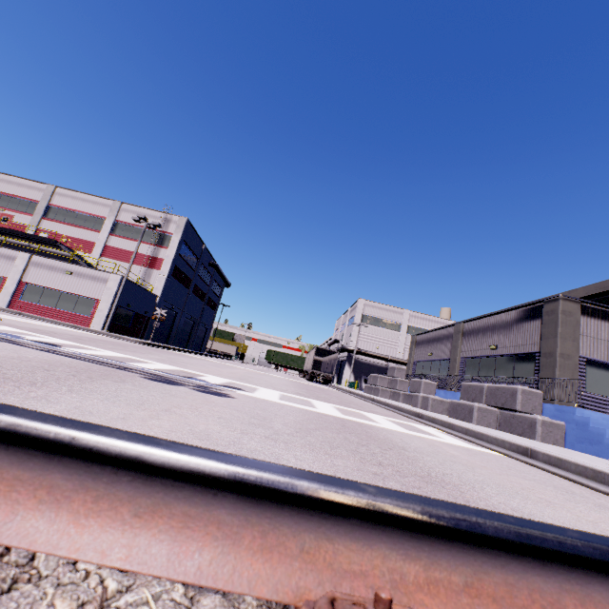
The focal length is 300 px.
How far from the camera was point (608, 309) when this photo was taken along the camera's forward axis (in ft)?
46.2

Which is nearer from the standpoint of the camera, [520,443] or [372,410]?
[520,443]

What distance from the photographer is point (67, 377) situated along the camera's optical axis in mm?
3379

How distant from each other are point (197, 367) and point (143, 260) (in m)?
29.4

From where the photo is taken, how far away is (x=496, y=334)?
1797 cm

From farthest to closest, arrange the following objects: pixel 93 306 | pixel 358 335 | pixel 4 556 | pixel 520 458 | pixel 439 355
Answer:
pixel 358 335 → pixel 93 306 → pixel 439 355 → pixel 520 458 → pixel 4 556

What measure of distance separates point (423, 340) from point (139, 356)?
24335 mm

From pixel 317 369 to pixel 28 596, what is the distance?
49.6 meters

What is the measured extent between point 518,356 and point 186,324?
41.5m

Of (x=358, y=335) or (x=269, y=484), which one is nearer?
(x=269, y=484)

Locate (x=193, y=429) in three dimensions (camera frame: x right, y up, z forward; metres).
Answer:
(-0.90, -1.01, 2.46)

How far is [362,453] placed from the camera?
309cm

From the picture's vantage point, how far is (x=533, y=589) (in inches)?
24.3

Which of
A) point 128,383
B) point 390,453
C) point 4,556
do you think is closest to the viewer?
point 4,556

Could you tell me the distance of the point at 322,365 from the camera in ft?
157

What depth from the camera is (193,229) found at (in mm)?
39312

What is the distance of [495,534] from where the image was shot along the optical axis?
62 cm

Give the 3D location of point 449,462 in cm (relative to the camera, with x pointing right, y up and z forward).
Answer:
(178, -195, 374)

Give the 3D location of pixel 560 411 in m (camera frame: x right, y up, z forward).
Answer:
(9.12, -3.81, 10.83)

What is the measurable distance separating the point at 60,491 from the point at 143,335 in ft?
120

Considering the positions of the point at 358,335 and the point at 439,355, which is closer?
the point at 439,355

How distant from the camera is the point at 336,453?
2818 mm

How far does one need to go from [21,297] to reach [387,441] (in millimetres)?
33014
